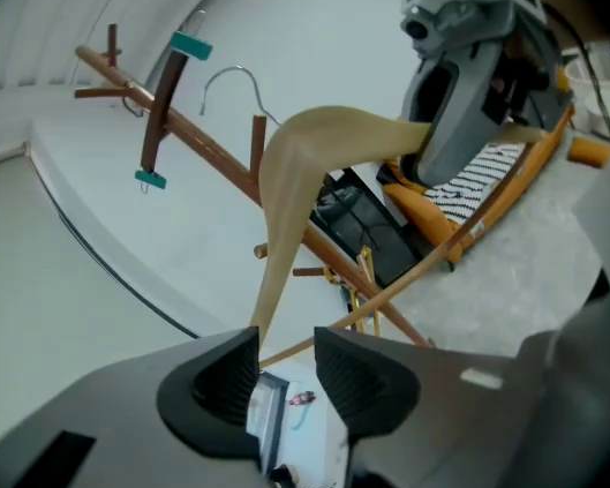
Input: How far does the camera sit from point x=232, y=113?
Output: Approx. 109.8 cm.
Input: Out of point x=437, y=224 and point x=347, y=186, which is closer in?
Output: Point x=437, y=224.
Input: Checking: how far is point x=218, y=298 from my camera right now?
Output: Approx. 63.1 cm.
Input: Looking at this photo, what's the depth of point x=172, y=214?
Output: Approx. 70.1 cm.
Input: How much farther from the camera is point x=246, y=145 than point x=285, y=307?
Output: Approx. 27.8 cm.
